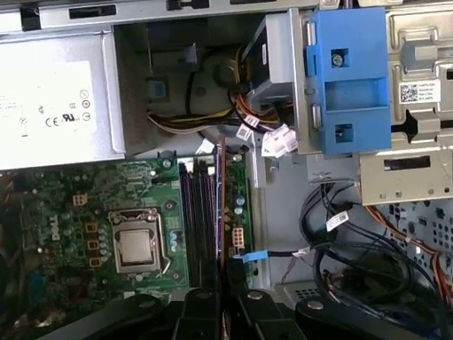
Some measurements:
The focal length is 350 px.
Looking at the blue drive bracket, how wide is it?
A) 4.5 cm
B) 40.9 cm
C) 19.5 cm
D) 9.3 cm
A)
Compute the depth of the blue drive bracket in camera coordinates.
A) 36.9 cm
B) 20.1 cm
B)
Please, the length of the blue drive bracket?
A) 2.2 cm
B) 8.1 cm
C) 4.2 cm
B)
